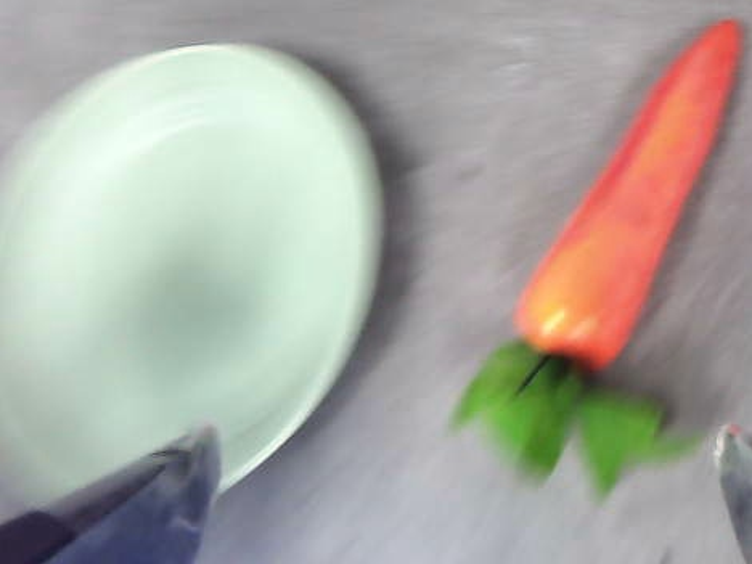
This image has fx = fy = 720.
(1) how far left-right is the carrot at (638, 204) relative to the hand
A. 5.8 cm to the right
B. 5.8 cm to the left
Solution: A
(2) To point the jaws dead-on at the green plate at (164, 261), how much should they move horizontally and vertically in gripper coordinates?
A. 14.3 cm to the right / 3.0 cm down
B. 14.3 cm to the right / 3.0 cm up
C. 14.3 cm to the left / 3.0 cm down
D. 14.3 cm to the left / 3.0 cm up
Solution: C
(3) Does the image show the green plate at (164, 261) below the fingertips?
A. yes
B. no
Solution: B
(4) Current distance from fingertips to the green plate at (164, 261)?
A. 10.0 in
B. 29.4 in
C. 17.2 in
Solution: A
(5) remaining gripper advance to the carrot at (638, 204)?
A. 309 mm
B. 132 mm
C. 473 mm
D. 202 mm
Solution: B
